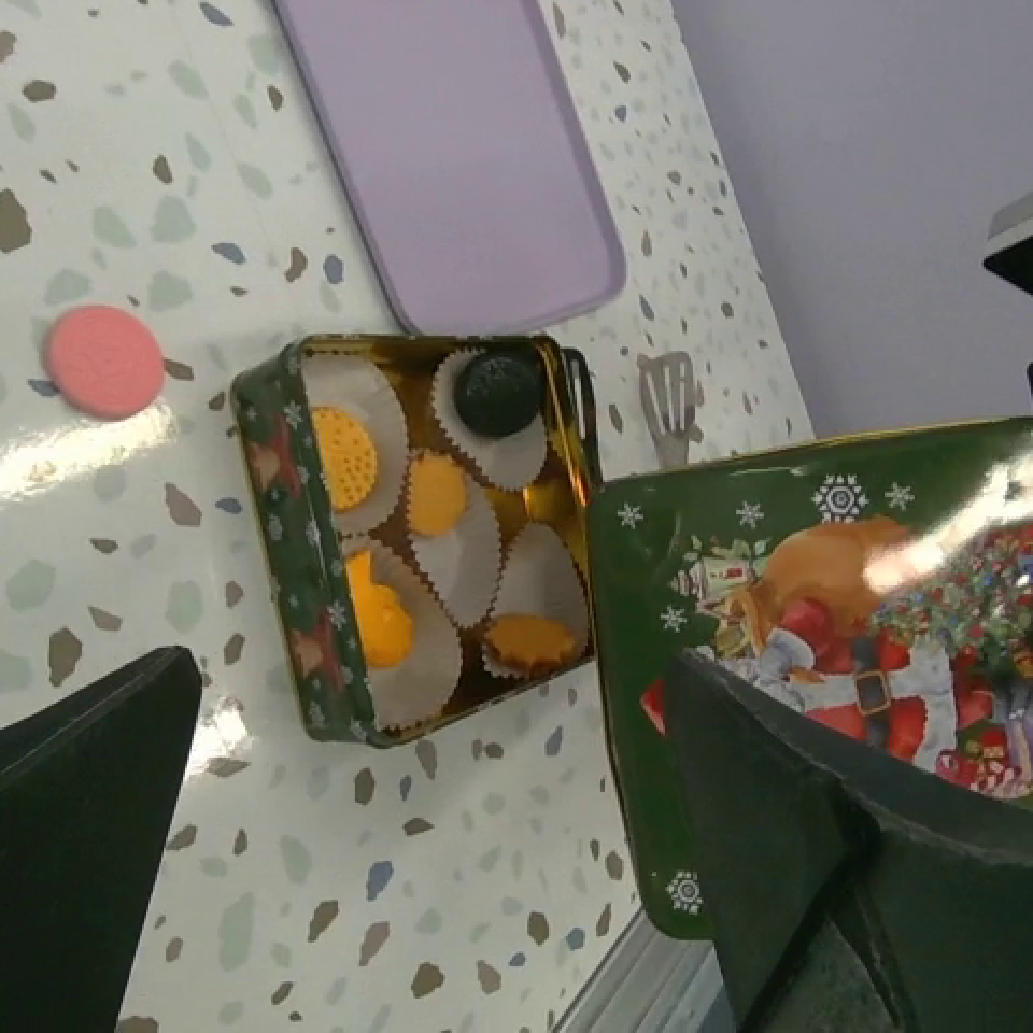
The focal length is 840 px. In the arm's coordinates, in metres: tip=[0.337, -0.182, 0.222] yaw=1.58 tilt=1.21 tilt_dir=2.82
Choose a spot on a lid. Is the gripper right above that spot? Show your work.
Lid: pixel (872, 579)
Spot straight below the gripper: (57, 694)
Error right in the image ~ 0.199 m
Error up in the image ~ 0.039 m
Image right, in the arm's axes = (cos(yaw), sin(yaw)) = (cos(1.58), sin(1.58)) = (-0.009, 1.000)
Image up, in the arm's axes = (-sin(yaw), cos(yaw)) = (-1.000, -0.009)
Move = error right * image right + error up * image up = 0.199 * (-0.009, 1.000) + 0.039 * (-1.000, -0.009) = (-0.041, 0.199) m
Goal = tip + move = (0.337, -0.182) + (-0.041, 0.199) = (0.296, 0.017) m
Length of the move = sqrt((-0.041)**2 + 0.199**2) = 0.203 m
Lined up (within 0.02 m)? 0.203 >= 0.02, so no
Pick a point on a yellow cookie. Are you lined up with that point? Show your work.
Yellow cookie: pixel (345, 446)
Spot straight below the gripper: (57, 694)
Error right in the image ~ 0.105 m
Error up in the image ~ 0.113 m
Image right, in the arm's axes = (cos(yaw), sin(yaw)) = (cos(1.58), sin(1.58)) = (-0.009, 1.000)
Image up, in the arm's axes = (-sin(yaw), cos(yaw)) = (-1.000, -0.009)
Move = error right * image right + error up * image up = 0.105 * (-0.009, 1.000) + 0.113 * (-1.000, -0.009) = (-0.114, 0.104) m
Goal = tip + move = (0.337, -0.182) + (-0.114, 0.104) = (0.223, -0.078) m
Length of the move = sqrt((-0.114)**2 + 0.104**2) = 0.154 m
Lined up (within 0.02 m)? 0.154 >= 0.02, so no
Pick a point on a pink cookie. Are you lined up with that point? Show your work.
Pink cookie: pixel (106, 371)
Spot straight below the gripper: (57, 694)
Error right in the image ~ 0.001 m
Error up in the image ~ 0.123 m
Image right, in the arm's axes = (cos(yaw), sin(yaw)) = (cos(1.58), sin(1.58)) = (-0.009, 1.000)
Image up, in the arm's axes = (-sin(yaw), cos(yaw)) = (-1.000, -0.009)
Move = error right * image right + error up * image up = 0.001 * (-0.009, 1.000) + 0.123 * (-1.000, -0.009) = (-0.123, 0.000) m
Goal = tip + move = (0.337, -0.182) + (-0.123, 0.000) = (0.214, -0.182) m
Length of the move = sqrt((-0.123)**2 + 0.000**2) = 0.123 m
Lined up (within 0.02 m)? 0.123 >= 0.02, so no
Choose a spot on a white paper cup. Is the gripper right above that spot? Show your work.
White paper cup: pixel (508, 463)
Spot straight below the gripper: (57, 694)
Error right in the image ~ 0.199 m
Error up in the image ~ 0.123 m
Image right, in the arm's axes = (cos(yaw), sin(yaw)) = (cos(1.58), sin(1.58)) = (-0.009, 1.000)
Image up, in the arm's axes = (-sin(yaw), cos(yaw)) = (-1.000, -0.009)
Move = error right * image right + error up * image up = 0.199 * (-0.009, 1.000) + 0.123 * (-1.000, -0.009) = (-0.125, 0.198) m
Goal = tip + move = (0.337, -0.182) + (-0.125, 0.198) = (0.212, 0.016) m
Length of the move = sqrt((-0.125)**2 + 0.198**2) = 0.234 m
Lined up (within 0.02 m)? 0.234 >= 0.02, so no
